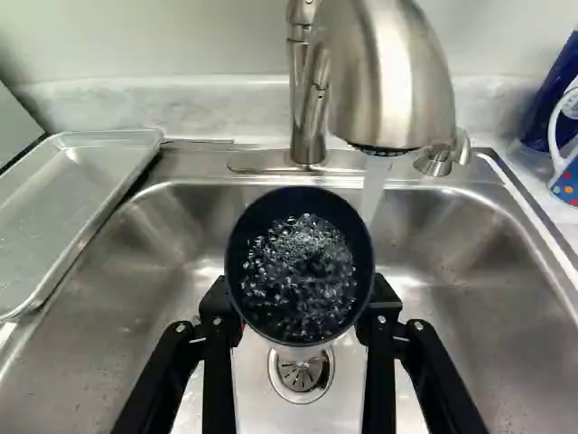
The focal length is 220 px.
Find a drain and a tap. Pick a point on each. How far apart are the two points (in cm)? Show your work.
Drain: pixel (302, 382), depth ≈ 35.0 cm
Tap: pixel (368, 63), depth ≈ 8.4 cm
Gap in the image plane ≈ 31.8 cm
Depth gap = 35.0 − 8.4 = 26.6 cm
Total distance = √(gap in the image plane² + depth gap²) = √(31.8² + 26.6²) = 41.5 cm
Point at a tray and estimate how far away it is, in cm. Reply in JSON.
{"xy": [59, 193], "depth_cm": 32.7}
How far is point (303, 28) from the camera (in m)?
0.21
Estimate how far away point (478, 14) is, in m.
0.27
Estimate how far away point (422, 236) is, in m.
0.36
